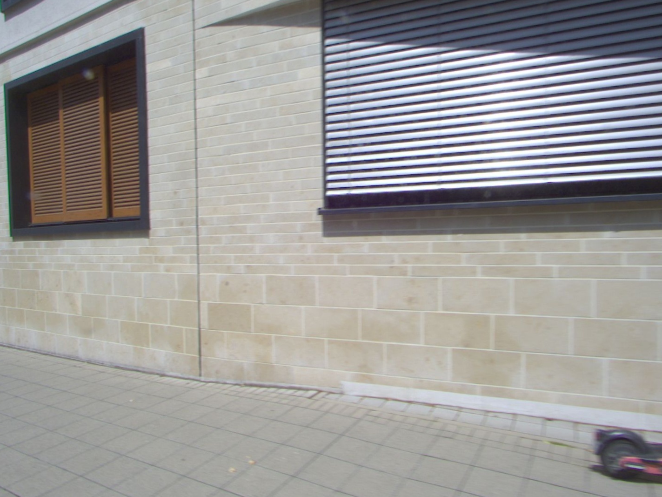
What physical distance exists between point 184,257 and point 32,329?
10.5 ft

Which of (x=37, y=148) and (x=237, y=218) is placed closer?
(x=237, y=218)

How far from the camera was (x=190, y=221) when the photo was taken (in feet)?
15.0

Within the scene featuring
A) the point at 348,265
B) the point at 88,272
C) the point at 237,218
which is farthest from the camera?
the point at 88,272

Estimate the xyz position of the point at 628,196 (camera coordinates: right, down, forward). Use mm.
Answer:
(2006, -331, 3162)

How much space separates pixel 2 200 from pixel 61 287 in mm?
1919

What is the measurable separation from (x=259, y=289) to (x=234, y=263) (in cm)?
37

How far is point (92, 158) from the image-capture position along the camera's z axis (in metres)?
5.70

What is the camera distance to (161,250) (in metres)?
4.80

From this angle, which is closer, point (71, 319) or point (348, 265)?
point (348, 265)

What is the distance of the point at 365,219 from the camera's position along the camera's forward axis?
390cm

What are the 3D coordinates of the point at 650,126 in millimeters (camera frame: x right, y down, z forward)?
(2156, -785, 3185)

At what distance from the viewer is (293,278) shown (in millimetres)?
4138

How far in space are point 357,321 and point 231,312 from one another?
127cm

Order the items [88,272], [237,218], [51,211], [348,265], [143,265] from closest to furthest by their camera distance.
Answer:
1. [348,265]
2. [237,218]
3. [143,265]
4. [88,272]
5. [51,211]

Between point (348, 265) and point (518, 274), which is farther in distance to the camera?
point (348, 265)

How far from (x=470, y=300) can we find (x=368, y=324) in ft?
2.77

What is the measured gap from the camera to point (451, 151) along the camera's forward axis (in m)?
3.66

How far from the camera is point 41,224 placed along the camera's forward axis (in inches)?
259

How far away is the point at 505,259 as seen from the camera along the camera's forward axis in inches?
138

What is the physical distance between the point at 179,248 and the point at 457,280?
2777 mm

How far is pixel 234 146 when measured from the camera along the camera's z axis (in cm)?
438

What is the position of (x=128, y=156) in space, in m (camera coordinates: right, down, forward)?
(-2.44, -1.07, 5.46)
